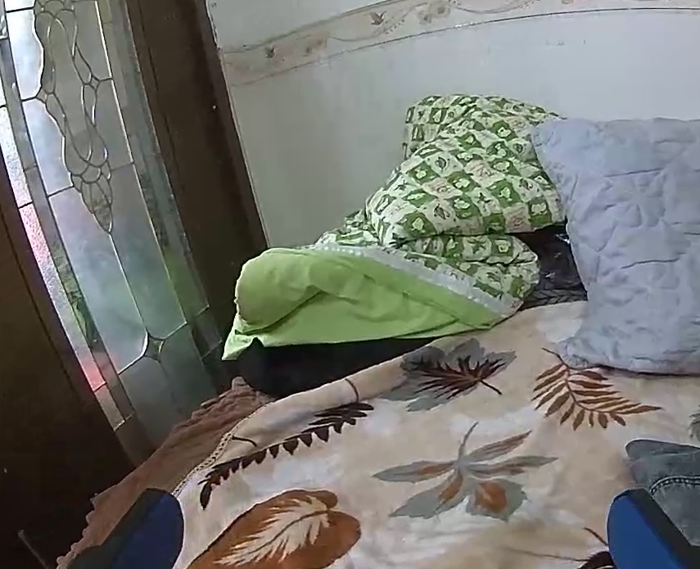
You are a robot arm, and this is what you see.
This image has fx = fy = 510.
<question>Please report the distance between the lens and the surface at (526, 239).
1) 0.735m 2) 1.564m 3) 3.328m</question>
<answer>1)</answer>
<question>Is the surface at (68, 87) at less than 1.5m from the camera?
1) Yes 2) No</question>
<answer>1)</answer>
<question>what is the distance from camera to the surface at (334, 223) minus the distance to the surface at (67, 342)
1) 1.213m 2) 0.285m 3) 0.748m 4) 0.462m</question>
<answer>4)</answer>
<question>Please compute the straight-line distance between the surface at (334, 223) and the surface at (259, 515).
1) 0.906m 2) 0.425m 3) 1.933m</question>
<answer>1)</answer>
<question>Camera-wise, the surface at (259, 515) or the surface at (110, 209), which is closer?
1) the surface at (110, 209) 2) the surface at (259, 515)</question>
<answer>2)</answer>
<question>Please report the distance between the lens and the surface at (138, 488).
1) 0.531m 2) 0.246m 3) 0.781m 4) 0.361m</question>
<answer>1)</answer>
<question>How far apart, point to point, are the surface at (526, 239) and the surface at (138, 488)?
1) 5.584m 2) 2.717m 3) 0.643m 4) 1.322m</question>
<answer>3)</answer>
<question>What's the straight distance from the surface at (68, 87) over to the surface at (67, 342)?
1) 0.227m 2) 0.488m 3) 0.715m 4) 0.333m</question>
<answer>2)</answer>
